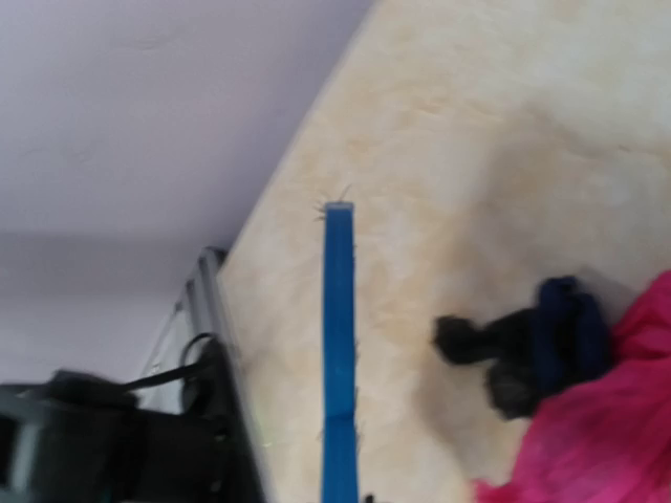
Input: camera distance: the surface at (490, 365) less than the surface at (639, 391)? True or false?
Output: False.
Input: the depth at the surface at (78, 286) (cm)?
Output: That's 48.9 centimetres.
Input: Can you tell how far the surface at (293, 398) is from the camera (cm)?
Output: Roughly 31.1 centimetres from the viewpoint.
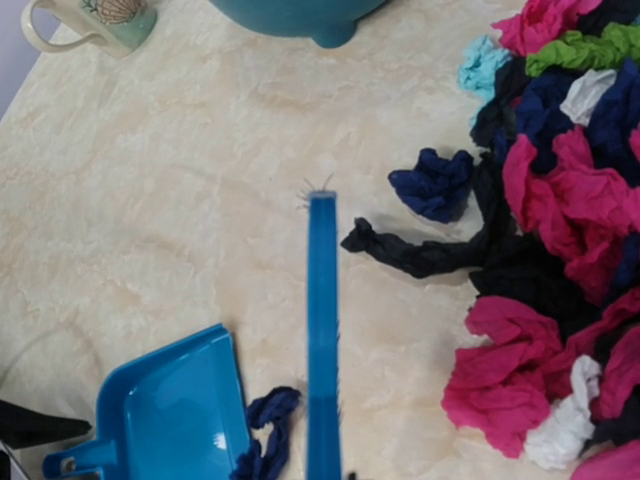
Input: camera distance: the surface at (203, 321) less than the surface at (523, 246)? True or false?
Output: False.
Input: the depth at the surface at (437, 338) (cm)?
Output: That's 27.4 centimetres.
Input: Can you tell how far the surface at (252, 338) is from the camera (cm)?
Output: Roughly 32.9 centimetres from the viewpoint.
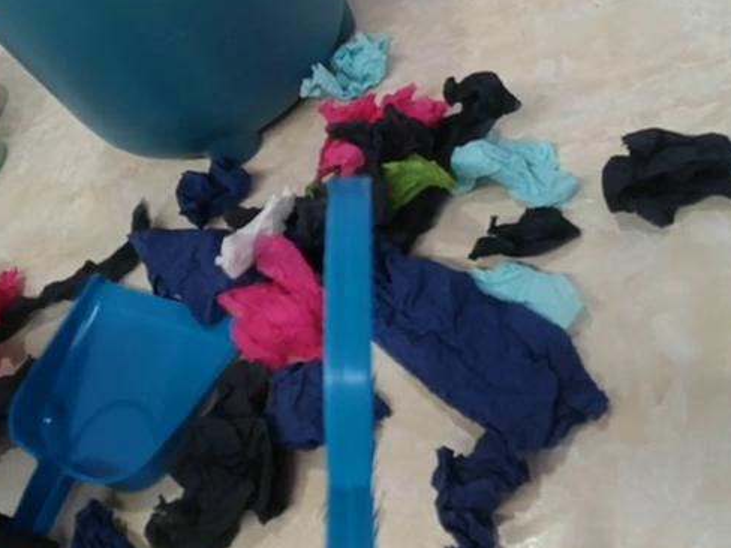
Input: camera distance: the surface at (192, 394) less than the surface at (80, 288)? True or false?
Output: True.
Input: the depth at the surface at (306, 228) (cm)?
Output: That's 36.9 centimetres.
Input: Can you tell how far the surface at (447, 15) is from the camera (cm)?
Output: Roughly 48.6 centimetres from the viewpoint.
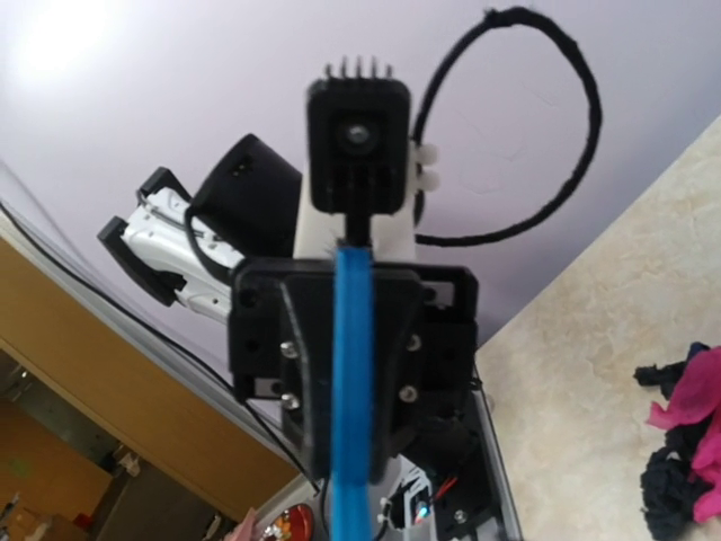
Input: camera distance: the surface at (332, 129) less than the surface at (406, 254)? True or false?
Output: True.
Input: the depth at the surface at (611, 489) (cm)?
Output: That's 38.9 centimetres.
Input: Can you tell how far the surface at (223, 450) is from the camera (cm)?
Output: Roughly 146.3 centimetres from the viewpoint.
